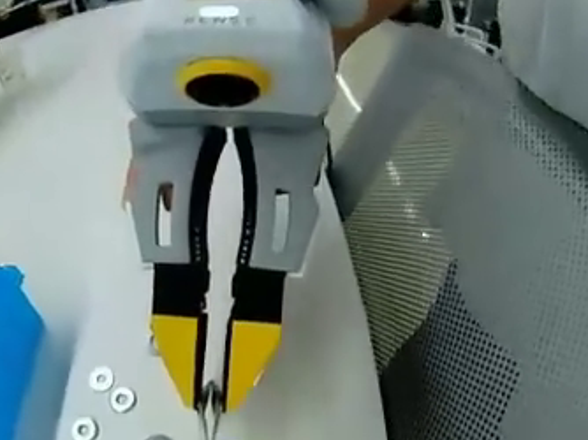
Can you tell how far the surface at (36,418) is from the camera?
It's 157 millimetres away.
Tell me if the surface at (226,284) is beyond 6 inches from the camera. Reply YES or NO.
YES
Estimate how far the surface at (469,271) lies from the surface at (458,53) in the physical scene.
roughly 157 millimetres
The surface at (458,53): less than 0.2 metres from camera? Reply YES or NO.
NO
